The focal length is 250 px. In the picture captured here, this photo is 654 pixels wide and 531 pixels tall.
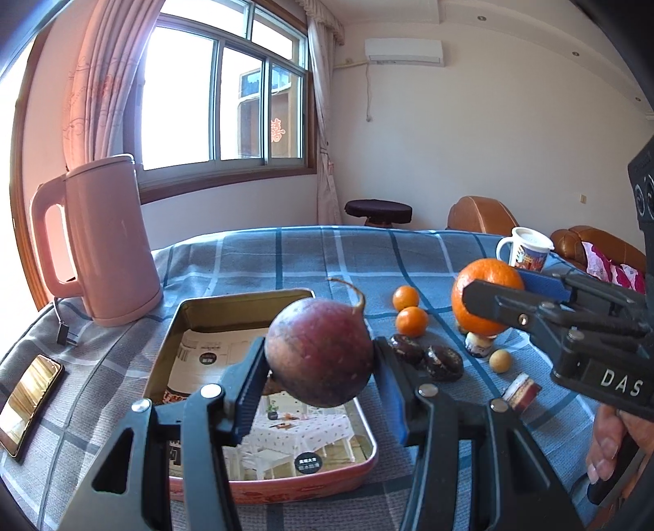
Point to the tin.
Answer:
[360, 416]

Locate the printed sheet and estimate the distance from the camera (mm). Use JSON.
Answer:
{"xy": [285, 428], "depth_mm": 168}

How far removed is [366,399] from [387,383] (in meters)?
0.13

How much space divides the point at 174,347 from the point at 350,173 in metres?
2.57

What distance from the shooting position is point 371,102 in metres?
2.05

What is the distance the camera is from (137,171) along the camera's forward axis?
0.83 m

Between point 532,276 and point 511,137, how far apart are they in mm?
2664

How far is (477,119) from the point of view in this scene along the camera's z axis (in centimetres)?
167.9

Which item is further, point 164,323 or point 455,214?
point 455,214

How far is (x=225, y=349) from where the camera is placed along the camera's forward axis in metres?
0.25

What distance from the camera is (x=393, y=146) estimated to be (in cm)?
217.4

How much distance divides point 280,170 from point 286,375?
193.4cm

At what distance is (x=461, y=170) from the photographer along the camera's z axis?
1.98 metres

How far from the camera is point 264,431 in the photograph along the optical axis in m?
0.16

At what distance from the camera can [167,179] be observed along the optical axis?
1011 mm

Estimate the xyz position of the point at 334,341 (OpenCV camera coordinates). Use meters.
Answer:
(0.005, 0.023, 0.091)

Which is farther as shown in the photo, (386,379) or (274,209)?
(274,209)

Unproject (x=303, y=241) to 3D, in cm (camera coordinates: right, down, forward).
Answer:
(-2.9, -6.7, 43.4)

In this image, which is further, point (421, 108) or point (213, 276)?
point (421, 108)
